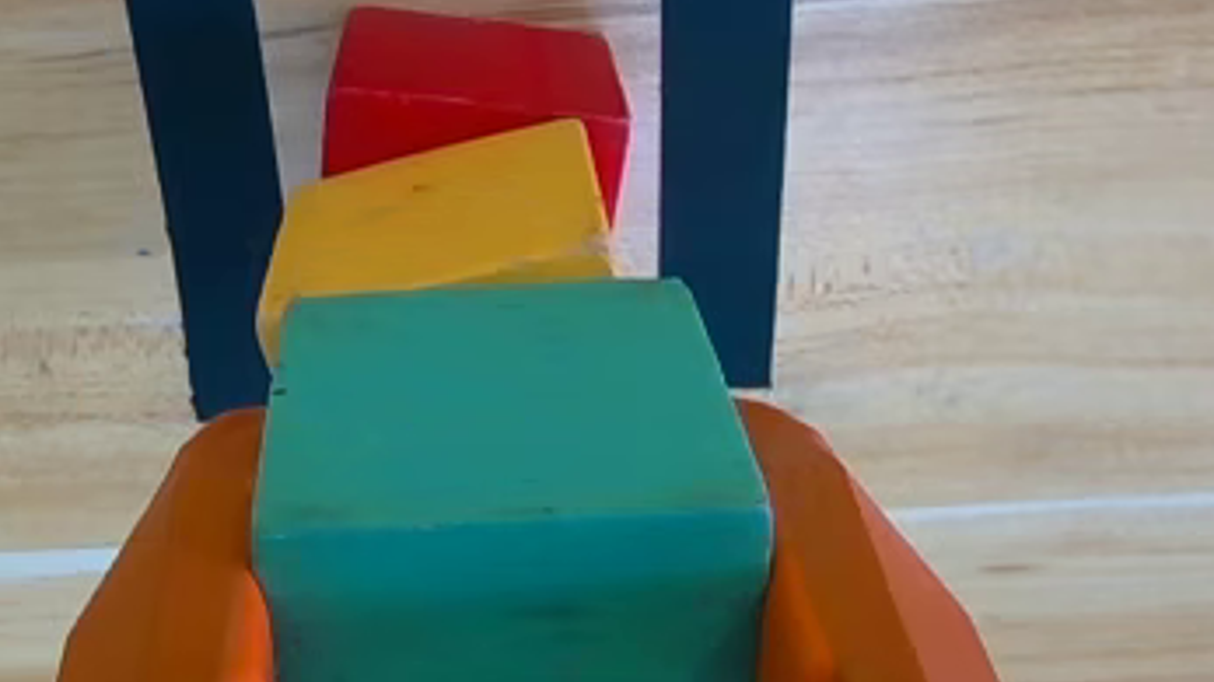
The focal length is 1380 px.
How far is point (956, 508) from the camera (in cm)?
25.3
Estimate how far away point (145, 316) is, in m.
0.24
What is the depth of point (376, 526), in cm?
10.8
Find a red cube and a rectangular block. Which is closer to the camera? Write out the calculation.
Red cube: at (425, 78), depth ~ 18.3 cm
Rectangular block: at (509, 487), depth ~ 11.1 cm
Compare the depths: 11.1 < 18.3
Answer: rectangular block
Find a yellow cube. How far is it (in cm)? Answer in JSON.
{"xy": [488, 211], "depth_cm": 15.7}
